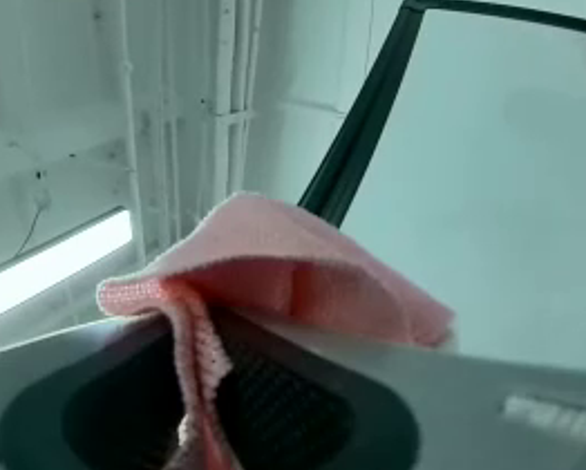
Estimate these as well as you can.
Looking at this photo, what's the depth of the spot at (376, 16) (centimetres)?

166.1 cm

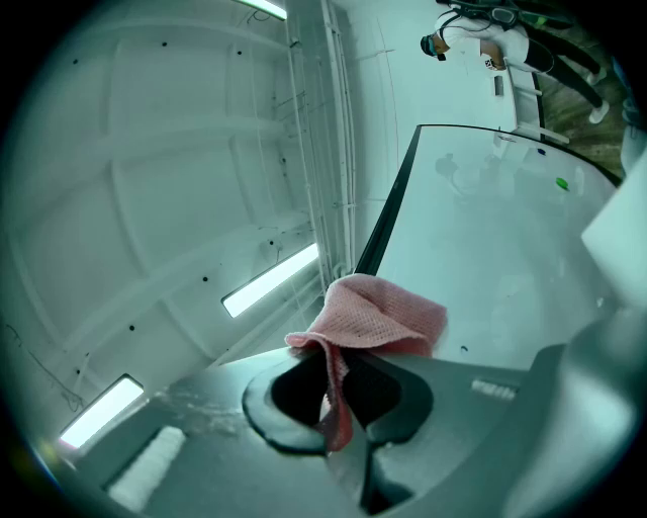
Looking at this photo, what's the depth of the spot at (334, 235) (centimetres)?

274.0 cm

